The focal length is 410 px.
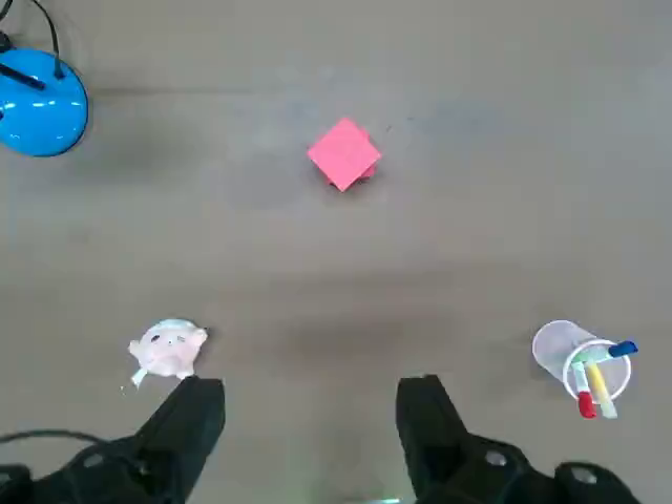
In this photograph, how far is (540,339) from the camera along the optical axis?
61.3cm

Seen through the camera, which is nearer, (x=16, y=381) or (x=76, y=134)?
(x=76, y=134)

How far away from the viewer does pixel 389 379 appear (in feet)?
2.06

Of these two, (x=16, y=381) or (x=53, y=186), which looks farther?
(x=16, y=381)

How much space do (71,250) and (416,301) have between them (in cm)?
51.4

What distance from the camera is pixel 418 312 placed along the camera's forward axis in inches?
24.13

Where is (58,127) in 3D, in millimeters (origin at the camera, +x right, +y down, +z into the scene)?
(-387, -177, 554)

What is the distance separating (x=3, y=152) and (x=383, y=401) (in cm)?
66.2

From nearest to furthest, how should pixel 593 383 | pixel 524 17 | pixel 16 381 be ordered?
1. pixel 593 383
2. pixel 524 17
3. pixel 16 381

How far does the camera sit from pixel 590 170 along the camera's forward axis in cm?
58.3

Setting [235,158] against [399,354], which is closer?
[235,158]

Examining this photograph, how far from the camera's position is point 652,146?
579 millimetres

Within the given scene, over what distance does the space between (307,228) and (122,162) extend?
0.28 metres

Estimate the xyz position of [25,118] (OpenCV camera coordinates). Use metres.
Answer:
(-0.427, -0.189, 0.549)

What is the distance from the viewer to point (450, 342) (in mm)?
621

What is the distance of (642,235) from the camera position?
1.967 feet

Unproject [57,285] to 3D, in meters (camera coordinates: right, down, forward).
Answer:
(-0.419, 0.043, 0.598)

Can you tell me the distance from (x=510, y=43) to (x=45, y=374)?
839 mm

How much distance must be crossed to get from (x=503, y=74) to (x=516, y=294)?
1.043 feet

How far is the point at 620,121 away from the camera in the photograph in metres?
0.57

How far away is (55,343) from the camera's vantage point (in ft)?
2.01

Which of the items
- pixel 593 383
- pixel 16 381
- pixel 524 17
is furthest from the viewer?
pixel 16 381

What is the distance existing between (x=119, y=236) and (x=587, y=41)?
716 millimetres
